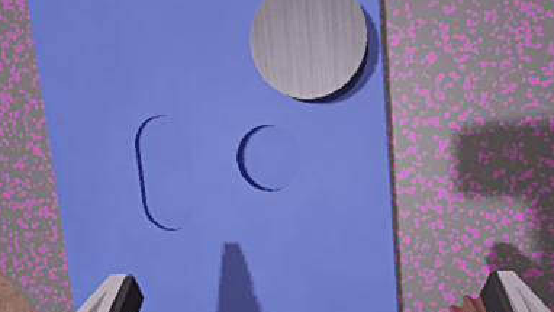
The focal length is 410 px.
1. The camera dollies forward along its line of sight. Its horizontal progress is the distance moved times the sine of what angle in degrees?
Around 14 degrees.
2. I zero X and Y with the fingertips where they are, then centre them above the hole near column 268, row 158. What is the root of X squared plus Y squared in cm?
Around 4.8 cm.
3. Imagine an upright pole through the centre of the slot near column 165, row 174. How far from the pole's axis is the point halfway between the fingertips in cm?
Around 8.6 cm.
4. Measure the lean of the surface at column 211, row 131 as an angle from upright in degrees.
Around 90 degrees.
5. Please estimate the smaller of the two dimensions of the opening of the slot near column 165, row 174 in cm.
Around 2.8 cm.
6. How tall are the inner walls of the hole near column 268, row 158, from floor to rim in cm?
Around 0.9 cm.
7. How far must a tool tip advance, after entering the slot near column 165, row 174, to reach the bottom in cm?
Around 0.4 cm.
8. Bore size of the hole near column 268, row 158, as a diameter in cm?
Around 3.1 cm.
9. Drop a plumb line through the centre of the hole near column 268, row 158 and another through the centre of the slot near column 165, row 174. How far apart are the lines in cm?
Around 5.2 cm.
